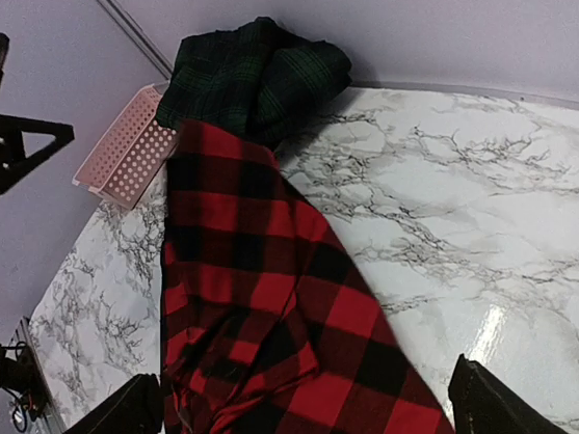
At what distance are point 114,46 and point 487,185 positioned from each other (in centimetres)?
85.7

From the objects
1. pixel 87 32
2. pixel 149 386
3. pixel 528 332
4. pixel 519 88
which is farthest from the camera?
pixel 87 32

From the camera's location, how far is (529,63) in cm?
33.7

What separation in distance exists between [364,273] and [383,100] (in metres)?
0.262

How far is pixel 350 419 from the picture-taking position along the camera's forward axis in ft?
0.848

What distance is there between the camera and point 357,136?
463 millimetres

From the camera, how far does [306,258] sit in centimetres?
37.6

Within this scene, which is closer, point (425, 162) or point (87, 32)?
point (425, 162)

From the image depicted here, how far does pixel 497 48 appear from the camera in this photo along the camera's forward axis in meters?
0.349

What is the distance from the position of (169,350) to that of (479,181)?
0.405m

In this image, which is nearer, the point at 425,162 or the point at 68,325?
the point at 425,162

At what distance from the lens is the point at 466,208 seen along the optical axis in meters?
0.334

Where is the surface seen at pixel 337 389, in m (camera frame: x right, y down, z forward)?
(0.040, 0.148, 0.280)

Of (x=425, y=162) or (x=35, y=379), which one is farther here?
(x=35, y=379)

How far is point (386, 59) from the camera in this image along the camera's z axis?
0.476m

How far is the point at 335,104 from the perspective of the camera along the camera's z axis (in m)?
0.526

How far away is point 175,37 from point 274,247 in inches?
23.84

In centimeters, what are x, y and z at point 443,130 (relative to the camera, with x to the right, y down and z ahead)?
(18.7, -10.5, 40.0)

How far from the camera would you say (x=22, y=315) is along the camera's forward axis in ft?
2.310

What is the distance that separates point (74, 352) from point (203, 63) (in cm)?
55.7

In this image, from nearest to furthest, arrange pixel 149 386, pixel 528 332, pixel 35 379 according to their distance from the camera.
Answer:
pixel 149 386 → pixel 528 332 → pixel 35 379

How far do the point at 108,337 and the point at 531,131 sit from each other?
64.9cm

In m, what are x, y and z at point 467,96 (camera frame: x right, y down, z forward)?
(0.231, -0.158, 0.409)
